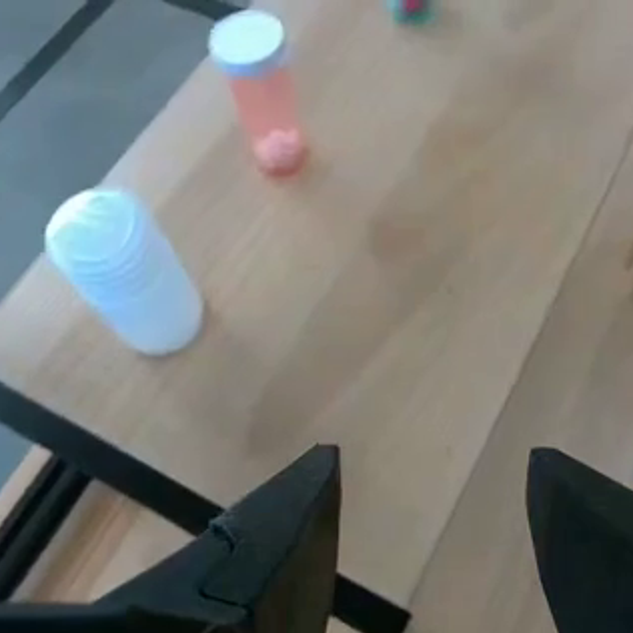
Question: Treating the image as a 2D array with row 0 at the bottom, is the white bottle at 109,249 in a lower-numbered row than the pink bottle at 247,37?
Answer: Yes.

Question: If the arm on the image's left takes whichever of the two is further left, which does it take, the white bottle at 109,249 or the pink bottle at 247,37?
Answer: The white bottle.

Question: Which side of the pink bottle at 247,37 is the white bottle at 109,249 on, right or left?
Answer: Left.

